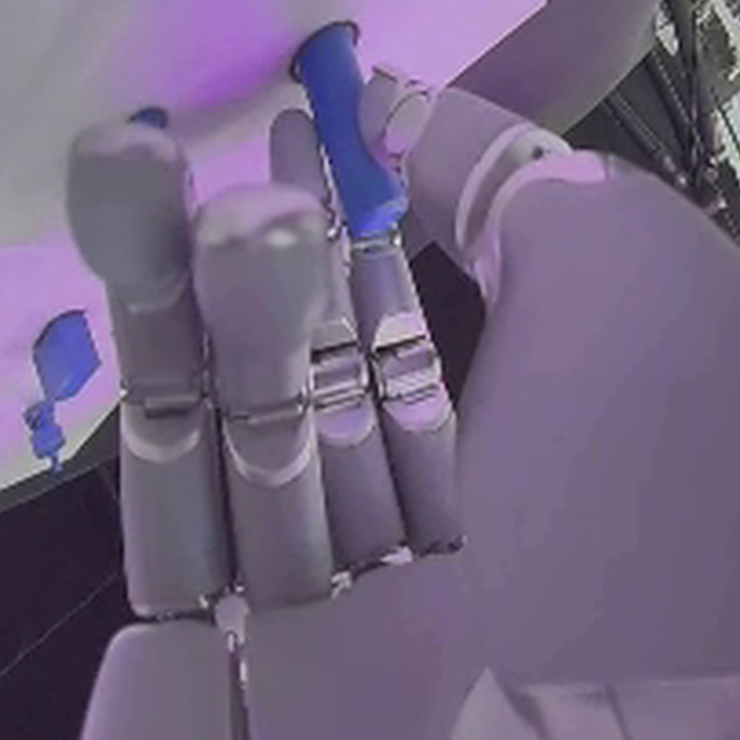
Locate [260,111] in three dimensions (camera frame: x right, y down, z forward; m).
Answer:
(-0.034, -0.059, 0.136)

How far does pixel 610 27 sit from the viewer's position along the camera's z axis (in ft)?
0.952

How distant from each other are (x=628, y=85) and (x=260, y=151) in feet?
2.042

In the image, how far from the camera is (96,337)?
18.7cm

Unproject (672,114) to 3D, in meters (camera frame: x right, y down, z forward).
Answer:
(0.425, -0.286, 0.561)

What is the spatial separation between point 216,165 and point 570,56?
0.900 ft

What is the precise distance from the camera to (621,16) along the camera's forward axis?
28.3 centimetres

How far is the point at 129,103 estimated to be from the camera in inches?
3.93

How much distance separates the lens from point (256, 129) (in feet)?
0.467

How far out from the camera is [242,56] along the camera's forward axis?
0.110 m

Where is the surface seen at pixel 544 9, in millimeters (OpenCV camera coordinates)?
(81, -141, 200)

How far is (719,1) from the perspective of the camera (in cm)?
186.5

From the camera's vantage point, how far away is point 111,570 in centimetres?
76.1

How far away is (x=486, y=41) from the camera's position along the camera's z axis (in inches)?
7.70
